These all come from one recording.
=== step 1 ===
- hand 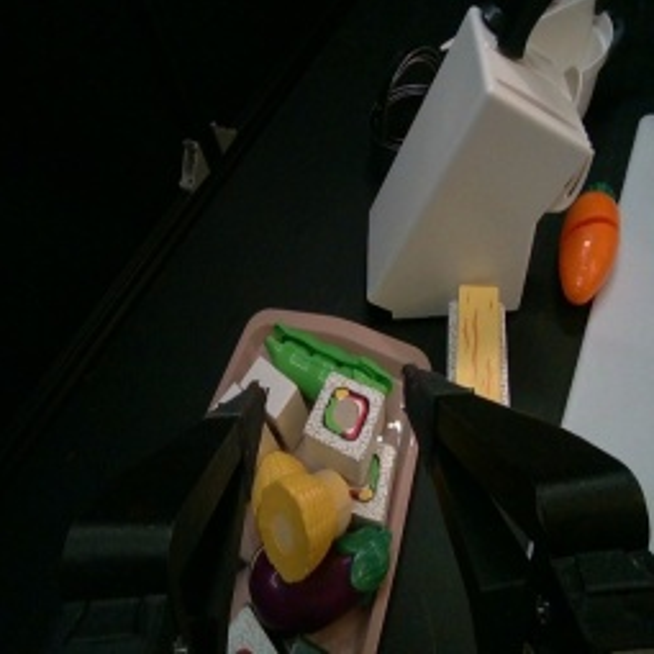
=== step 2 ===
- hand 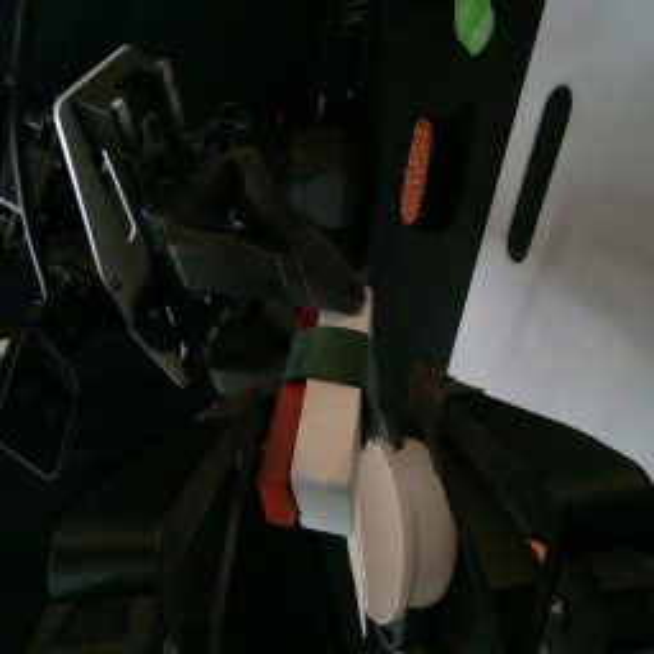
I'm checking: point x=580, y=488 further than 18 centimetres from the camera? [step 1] No.
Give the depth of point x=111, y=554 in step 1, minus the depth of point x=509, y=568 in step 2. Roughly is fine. -3 centimetres.
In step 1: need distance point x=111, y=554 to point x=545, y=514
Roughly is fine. 8 centimetres.
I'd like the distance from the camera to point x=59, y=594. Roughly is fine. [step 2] 7 centimetres.
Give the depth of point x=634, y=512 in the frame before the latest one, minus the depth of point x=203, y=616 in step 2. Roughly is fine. -3 centimetres.
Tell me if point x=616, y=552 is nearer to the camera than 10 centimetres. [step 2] Yes.
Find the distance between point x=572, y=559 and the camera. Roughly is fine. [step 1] 7 centimetres.
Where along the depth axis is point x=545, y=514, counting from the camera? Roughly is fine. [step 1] 7 centimetres.
